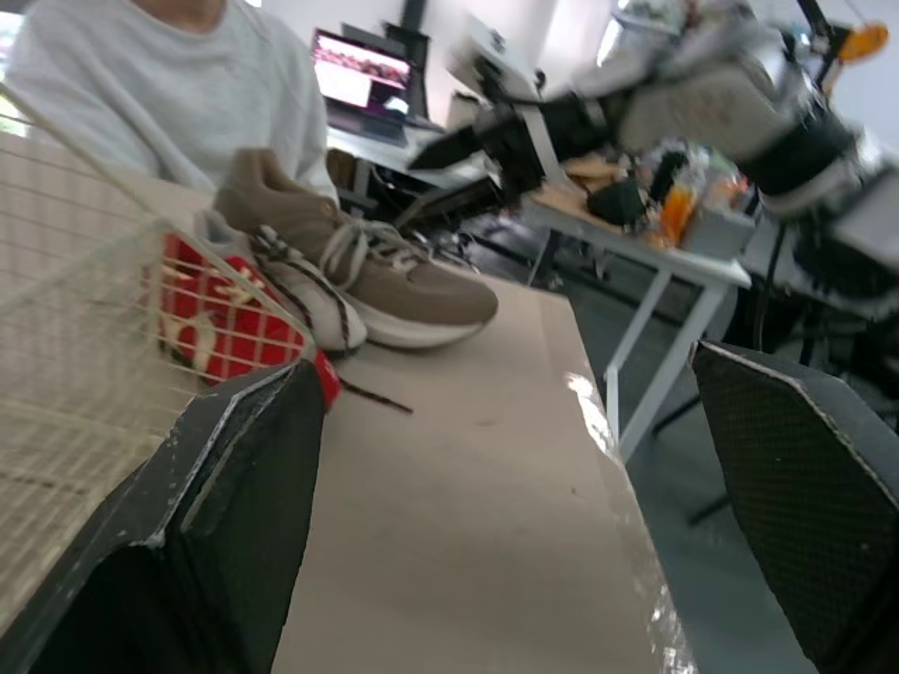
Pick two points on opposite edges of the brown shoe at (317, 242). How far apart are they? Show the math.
True size ≈ 21.8 cm
Opposite edges: (225, 185), (466, 336)
Size in the image = √((466 − 225)² + (336 − 185)²) = 284 px
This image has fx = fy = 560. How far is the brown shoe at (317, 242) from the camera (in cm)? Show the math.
Depth = focal length × true size ÷ size in the image = 560 × 21.8 ÷ 284 = 43.0 cm
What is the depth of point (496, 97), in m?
0.356
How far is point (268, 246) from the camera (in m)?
0.388
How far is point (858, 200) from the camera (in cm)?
31.1
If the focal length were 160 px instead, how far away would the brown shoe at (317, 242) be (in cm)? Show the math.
Depth = focal length × true size ÷ size in the image = 160 × 21.8 ÷ 284 = 12.3 cm
